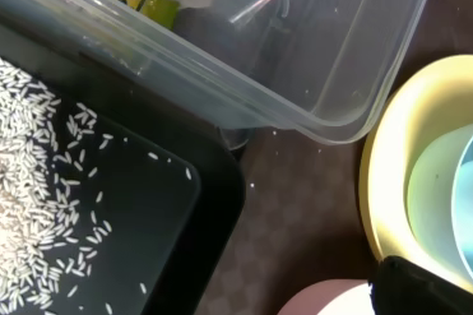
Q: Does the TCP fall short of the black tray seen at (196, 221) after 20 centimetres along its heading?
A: nope
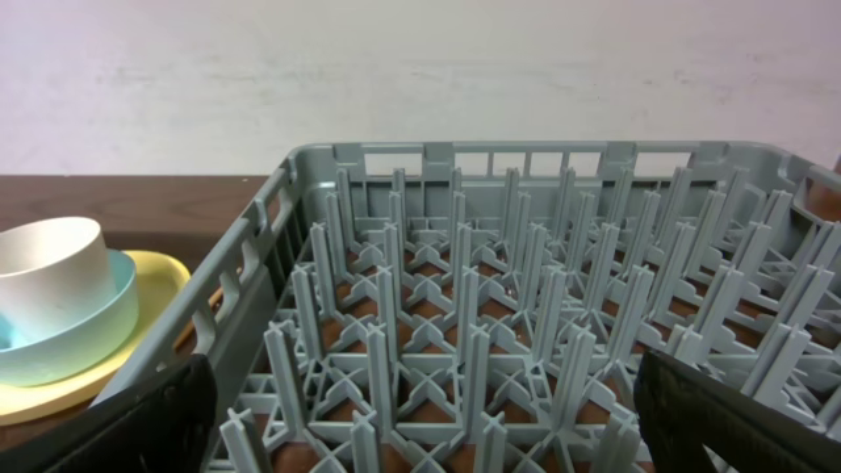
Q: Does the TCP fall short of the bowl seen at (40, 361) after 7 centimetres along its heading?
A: yep
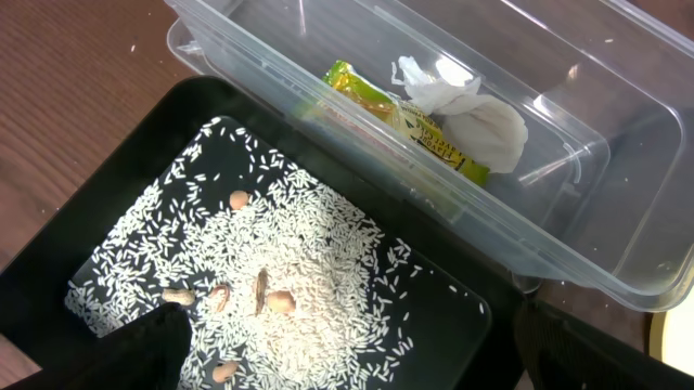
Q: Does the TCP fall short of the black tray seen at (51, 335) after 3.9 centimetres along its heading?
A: yep
